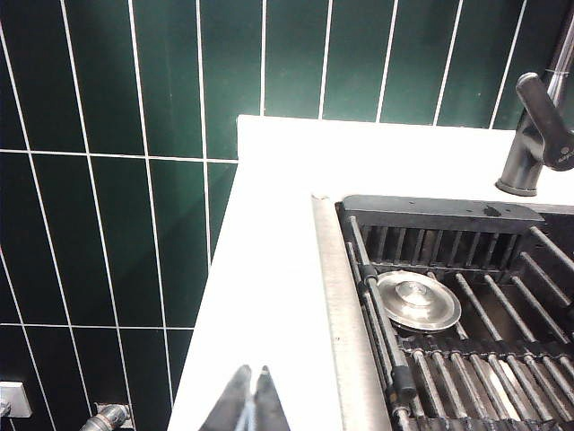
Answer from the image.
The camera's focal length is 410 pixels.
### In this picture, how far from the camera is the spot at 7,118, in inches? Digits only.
20.7

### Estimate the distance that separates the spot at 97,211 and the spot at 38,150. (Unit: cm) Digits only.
10.8

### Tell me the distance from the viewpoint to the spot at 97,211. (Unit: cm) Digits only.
58.6

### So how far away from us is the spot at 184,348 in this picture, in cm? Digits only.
70.2

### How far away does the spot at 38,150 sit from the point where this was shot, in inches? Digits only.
21.5

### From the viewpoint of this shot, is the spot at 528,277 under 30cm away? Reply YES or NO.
NO

